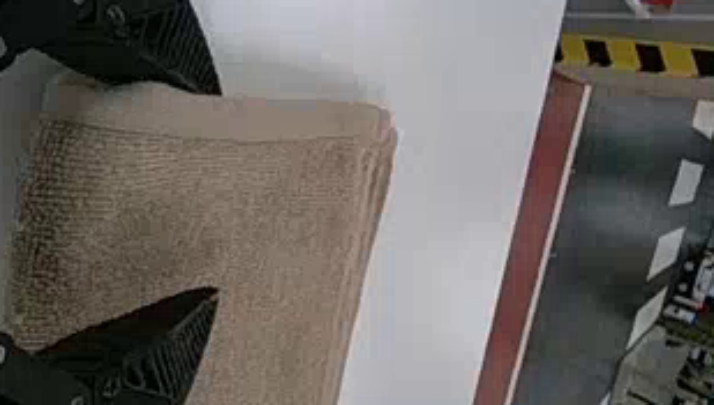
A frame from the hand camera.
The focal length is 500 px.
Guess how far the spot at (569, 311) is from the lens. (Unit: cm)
Depth: 365.0cm.
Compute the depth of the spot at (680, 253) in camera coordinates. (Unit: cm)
Somewhere near 707.4cm.
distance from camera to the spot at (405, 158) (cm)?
The camera is 29.8cm from the spot at (405, 158).
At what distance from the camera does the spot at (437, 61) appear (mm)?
Close to 296mm.
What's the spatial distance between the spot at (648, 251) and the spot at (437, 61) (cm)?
I get 591.1cm.
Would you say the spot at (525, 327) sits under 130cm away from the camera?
no
